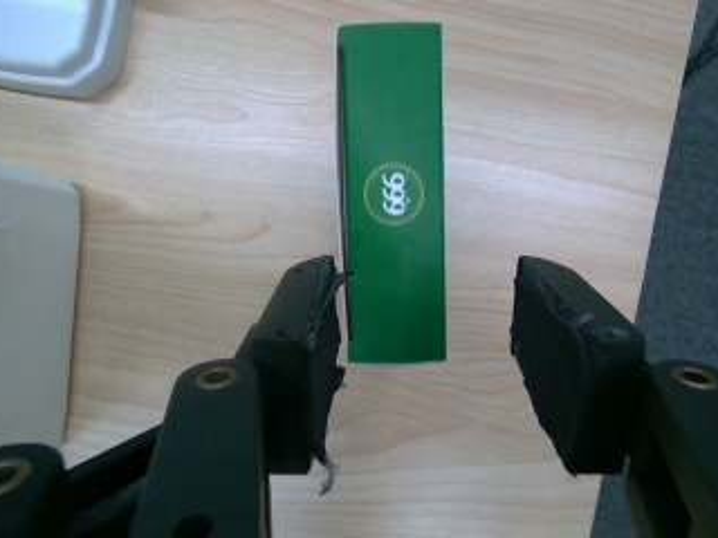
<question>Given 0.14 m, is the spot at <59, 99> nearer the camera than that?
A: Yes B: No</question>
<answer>B: No</answer>
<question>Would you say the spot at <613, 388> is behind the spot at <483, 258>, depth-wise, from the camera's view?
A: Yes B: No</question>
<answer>B: No</answer>
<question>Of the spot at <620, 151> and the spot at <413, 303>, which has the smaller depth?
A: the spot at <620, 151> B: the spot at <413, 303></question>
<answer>B: the spot at <413, 303></answer>
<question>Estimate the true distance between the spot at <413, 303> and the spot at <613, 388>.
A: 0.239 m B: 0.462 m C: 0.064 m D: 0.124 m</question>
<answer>C: 0.064 m</answer>
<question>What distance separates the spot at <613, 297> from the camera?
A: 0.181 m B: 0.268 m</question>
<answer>B: 0.268 m</answer>
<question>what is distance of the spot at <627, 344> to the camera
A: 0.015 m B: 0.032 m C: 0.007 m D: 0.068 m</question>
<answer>D: 0.068 m</answer>
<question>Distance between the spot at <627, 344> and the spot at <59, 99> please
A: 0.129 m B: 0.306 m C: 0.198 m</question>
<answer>B: 0.306 m</answer>
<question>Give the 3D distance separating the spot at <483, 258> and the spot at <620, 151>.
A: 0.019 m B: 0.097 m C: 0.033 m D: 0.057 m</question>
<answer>B: 0.097 m</answer>
